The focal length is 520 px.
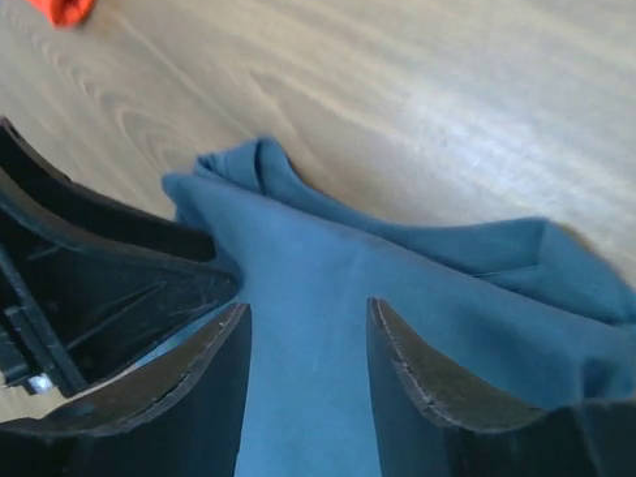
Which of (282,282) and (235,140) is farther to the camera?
(235,140)

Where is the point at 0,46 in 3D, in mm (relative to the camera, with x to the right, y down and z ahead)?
(-314, -190, 511)

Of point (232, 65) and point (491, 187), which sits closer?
point (491, 187)

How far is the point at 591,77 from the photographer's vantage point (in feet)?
0.636

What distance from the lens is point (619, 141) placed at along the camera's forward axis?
0.187 meters

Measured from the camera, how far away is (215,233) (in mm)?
288

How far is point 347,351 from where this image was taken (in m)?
0.239

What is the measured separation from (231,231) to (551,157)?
0.164m

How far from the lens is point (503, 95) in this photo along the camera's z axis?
0.701 ft

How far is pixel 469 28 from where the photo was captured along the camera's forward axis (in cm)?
22.3

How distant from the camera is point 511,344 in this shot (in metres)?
0.193

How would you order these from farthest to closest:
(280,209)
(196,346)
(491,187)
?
(280,209)
(491,187)
(196,346)

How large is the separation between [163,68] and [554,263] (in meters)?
0.280

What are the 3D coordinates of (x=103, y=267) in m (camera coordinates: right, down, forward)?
(-0.085, 0.012, 0.205)

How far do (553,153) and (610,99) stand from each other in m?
0.027

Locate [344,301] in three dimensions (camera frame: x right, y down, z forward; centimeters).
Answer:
(1.2, 2.9, 24.0)

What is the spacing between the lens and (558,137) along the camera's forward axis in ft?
0.656

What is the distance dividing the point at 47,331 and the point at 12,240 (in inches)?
1.48

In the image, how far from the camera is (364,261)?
0.233m

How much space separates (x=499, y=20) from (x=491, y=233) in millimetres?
91

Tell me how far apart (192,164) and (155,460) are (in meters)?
0.282

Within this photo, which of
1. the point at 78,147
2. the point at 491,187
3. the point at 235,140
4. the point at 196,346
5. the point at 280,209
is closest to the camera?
the point at 196,346

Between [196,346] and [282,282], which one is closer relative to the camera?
[196,346]
